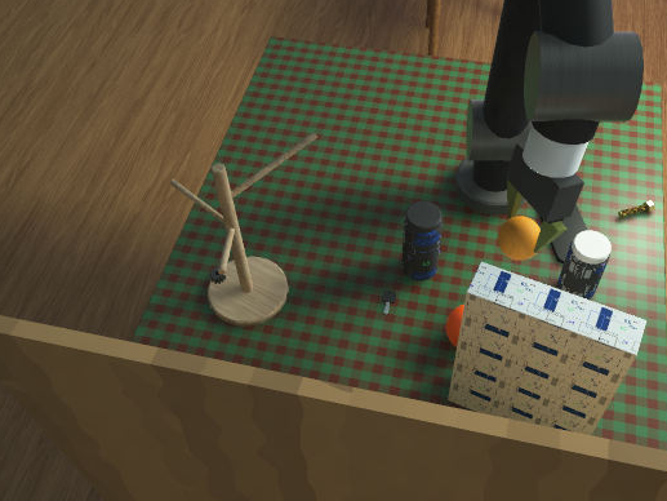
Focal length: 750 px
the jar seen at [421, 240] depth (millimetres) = 1201
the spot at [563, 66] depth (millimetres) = 844
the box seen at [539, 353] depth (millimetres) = 947
